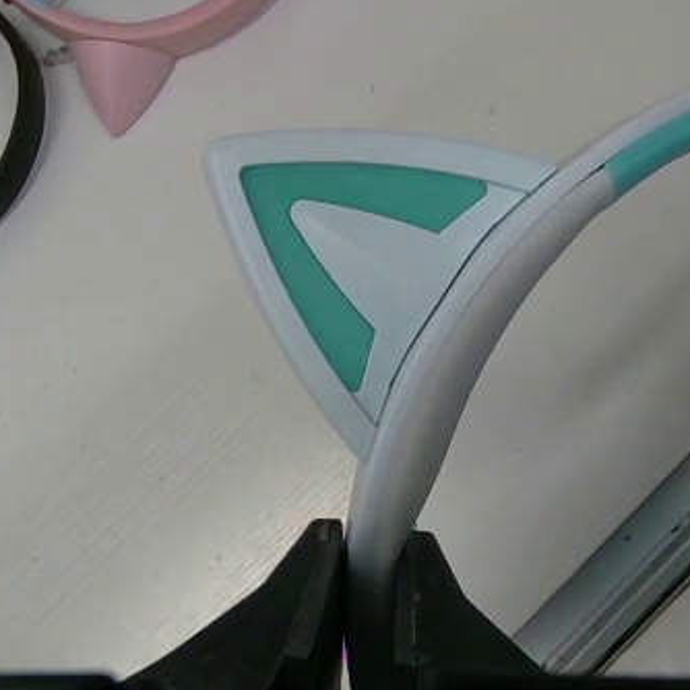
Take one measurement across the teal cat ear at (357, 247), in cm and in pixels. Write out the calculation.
Physical size ≈ 4.1 cm
Opposite edges: (209, 149), (439, 301)
Apparent size = √((439 - 209)² + (301 - 149)²) = 276 px
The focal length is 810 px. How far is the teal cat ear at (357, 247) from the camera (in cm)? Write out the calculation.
Distance = focal length × physical size / apparent size = 810 × 4.1 / 276 = 12.0 cm
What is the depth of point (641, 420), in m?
0.410
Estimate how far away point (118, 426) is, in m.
0.418
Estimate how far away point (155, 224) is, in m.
0.425
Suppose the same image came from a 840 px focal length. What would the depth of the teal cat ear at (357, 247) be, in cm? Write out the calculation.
Distance = focal length × physical size / apparent size = 840 × 4.1 / 276 = 12.5 cm
